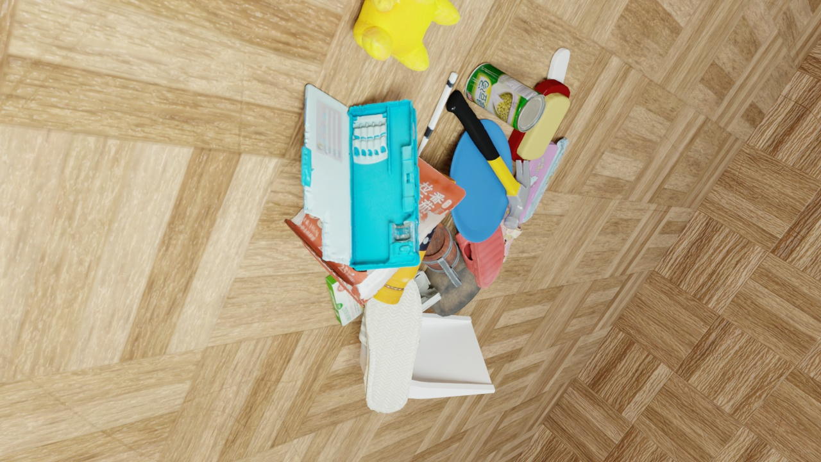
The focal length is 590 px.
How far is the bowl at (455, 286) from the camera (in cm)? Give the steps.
Opposite edges: (436, 260), (463, 308)
Real size parallel to the image plane ≈ 11.8 cm
Size in the image = √((463 - 436)² + (308 - 260)²) = 55 px
Depth = focal length × real size / size in the image = 590 × 11.8 / 55 = 126.6 cm
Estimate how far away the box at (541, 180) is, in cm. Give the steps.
Opposite edges: (563, 137), (520, 223)
Real size parallel to the image plane ≈ 21.4 cm
Size in the image = √((563 - 520)² + (223 - 137)²) = 96 px
Depth = focal length × real size / size in the image = 590 × 21.4 / 96 = 131.5 cm
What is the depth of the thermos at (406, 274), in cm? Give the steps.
Opposite edges: (461, 195), (381, 303)
Real size parallel to the image plane ≈ 22.5 cm
Size in the image = √((461 - 381)² + (303 - 195)²) = 134 px
Depth = focal length × real size / size in the image = 590 × 22.5 / 134 = 99.1 cm
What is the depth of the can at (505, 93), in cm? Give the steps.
Opposite edges: (469, 76), (539, 119)
Real size parallel to the image plane ≈ 13.3 cm
Size in the image = √((539 - 469)² + (119 - 76)²) = 82 px
Depth = focal length × real size / size in the image = 590 × 13.3 / 82 = 95.7 cm
